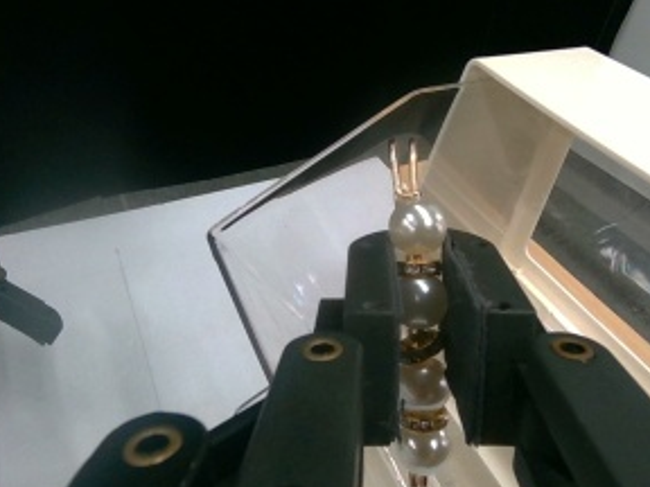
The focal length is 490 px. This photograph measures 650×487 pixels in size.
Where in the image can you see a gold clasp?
[416, 314]

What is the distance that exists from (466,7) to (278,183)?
2.579ft

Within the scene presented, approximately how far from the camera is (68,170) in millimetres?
647

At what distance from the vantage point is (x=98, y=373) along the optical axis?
0.359 metres

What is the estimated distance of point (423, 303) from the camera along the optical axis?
0.307 feet

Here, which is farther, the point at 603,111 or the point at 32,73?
the point at 32,73

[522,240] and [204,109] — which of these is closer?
[522,240]

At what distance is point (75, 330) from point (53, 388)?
0.050 meters

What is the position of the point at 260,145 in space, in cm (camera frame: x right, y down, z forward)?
(-9.6, -15.1, 76.8)

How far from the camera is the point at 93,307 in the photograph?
1.317 feet

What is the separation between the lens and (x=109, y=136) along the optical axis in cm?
64.6

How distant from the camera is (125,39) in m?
0.588

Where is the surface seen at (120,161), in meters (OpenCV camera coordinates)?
(-0.266, -0.108, 0.672)

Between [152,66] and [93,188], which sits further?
[93,188]

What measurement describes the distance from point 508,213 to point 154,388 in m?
0.263

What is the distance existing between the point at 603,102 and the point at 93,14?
56.5 centimetres

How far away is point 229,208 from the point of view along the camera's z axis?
0.500 metres

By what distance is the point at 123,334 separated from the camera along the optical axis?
383 millimetres
